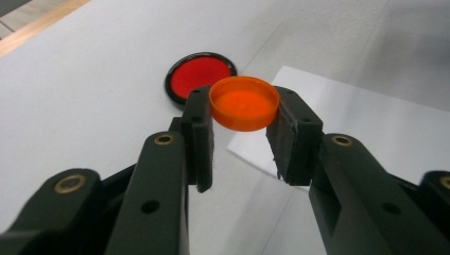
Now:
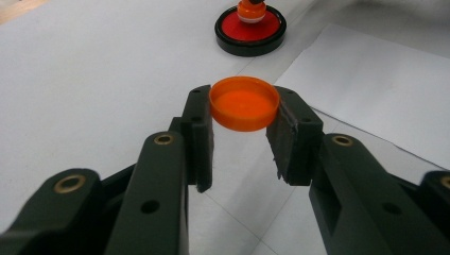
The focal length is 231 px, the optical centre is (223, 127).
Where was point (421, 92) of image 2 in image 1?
[377, 142]
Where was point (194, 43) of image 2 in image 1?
[145, 101]
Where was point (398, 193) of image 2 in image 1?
on the gripper
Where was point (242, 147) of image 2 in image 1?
[194, 228]
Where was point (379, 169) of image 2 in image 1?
on the gripper
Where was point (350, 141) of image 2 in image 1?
on the gripper
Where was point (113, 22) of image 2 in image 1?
[61, 82]
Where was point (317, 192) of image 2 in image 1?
on the gripper
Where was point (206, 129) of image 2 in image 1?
on the gripper
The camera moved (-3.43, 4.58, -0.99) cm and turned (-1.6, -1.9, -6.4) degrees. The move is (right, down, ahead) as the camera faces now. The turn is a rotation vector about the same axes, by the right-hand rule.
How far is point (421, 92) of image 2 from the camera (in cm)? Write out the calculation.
Match in image 1: (377, 142)
Lens distortion: small
Corrected for the turn = (377, 142) rotated by (1.6, 1.9, 6.4) degrees = (386, 154)
Shift in y = 154 - 92 = 62 px
Pixels from centre = 154 - 127 = 27 px
Depth = (focal length * move down - pixels from centre * move ahead) / shift = (231 * 4.58 - 27 * (-0.99)) / 62 = (1057.98 - (-26.73)) / 62 = 1084.71 / 62 = 17.5 cm
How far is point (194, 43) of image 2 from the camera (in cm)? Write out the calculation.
Match in image 1: (145, 101)
Lens distortion: small
Corrected for the turn = (145, 101) rotated by (1.6, 1.9, 6.4) degrees = (157, 87)
Shift in y = 87 - 43 = 44 px
Pixels from centre = 87 - 127 = -40 px
Depth = (focal length * move down - pixels from centre * move ahead) / shift = (231 * 4.58 - (-40) * (-0.99)) / 44 = (1057.98 - 39.6) / 44 = 1018.38 / 44 = 23.1 cm
